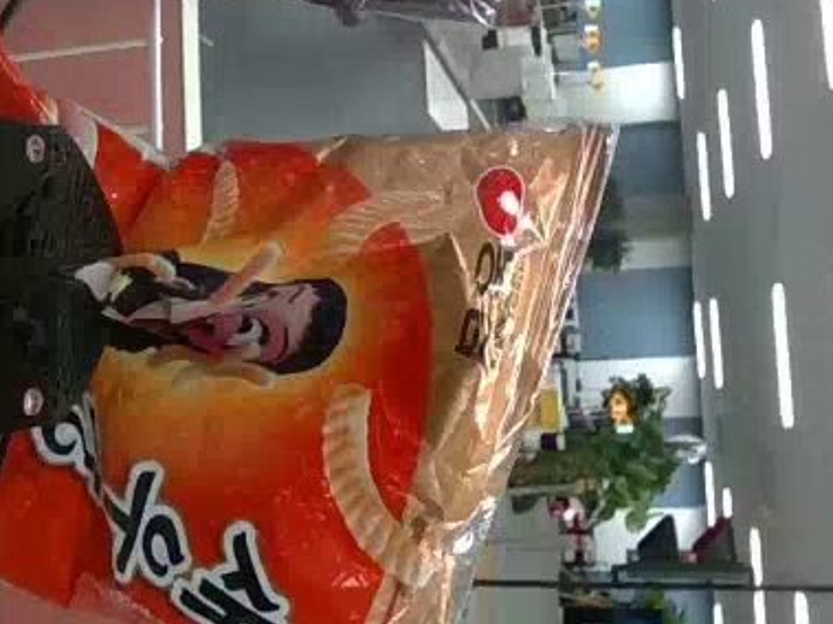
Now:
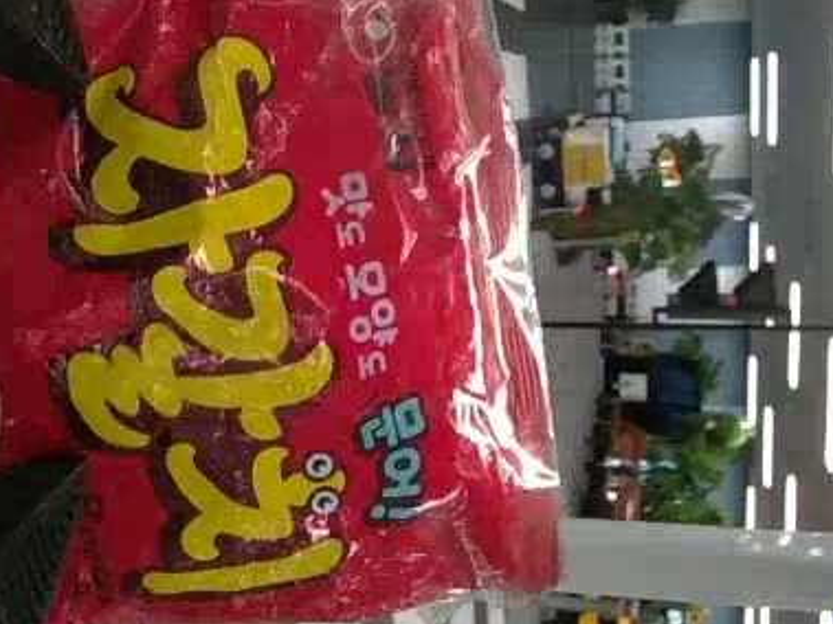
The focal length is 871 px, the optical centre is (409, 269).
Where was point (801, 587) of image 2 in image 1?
out of view
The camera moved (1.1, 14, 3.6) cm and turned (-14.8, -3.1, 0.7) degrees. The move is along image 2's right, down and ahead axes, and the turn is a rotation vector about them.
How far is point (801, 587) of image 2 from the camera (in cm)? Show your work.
In image 1: out of view, so can't triangulate
Estimated depth ≈ 22.1 cm
